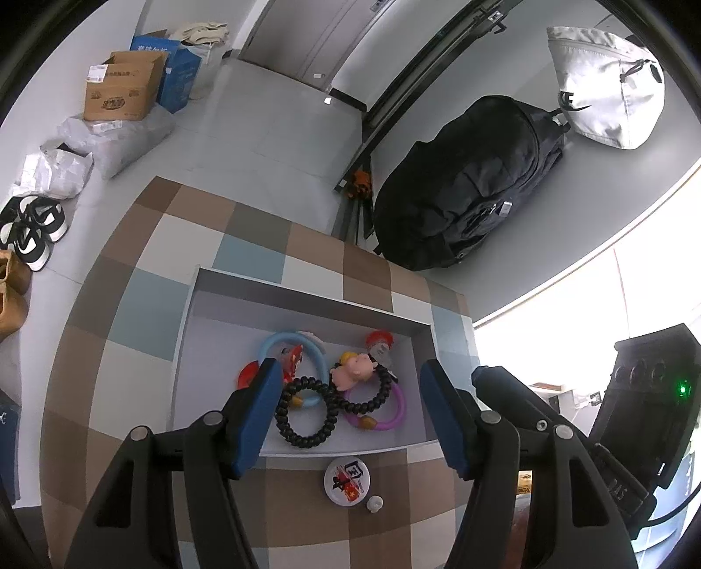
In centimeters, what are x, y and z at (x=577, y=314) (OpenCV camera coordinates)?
(50.5, 3.4, 44.1)

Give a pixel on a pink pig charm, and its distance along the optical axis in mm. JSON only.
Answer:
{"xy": [355, 368], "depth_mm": 191}

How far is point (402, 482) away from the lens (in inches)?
7.61

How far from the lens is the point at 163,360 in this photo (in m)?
0.146

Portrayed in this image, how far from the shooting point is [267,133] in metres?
1.058

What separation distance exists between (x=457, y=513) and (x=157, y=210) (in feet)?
1.360

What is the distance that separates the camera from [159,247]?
0.580 feet

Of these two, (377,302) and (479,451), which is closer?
(479,451)

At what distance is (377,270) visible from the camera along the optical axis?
309mm

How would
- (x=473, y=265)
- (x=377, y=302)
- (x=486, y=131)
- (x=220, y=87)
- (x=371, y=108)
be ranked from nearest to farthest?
(x=377, y=302) → (x=486, y=131) → (x=473, y=265) → (x=220, y=87) → (x=371, y=108)

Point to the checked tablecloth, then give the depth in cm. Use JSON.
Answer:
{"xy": [132, 307], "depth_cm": 14.6}

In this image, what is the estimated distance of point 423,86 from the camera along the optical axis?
0.657 meters

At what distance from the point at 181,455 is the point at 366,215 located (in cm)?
104.7

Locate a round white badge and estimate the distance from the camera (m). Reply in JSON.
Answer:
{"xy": [348, 479], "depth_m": 0.168}

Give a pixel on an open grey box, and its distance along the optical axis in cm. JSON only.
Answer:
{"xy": [302, 302], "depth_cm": 17.2}

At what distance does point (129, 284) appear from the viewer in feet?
0.493

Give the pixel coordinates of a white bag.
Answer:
(609,88)

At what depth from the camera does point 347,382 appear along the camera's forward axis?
195 mm

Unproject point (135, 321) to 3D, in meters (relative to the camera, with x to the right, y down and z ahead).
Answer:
(-0.149, 0.016, 0.144)

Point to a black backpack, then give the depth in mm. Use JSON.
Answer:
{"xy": [473, 184], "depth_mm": 387}

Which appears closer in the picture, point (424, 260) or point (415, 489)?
point (415, 489)

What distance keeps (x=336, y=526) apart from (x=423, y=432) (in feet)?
0.334

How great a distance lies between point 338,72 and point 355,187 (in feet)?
4.912
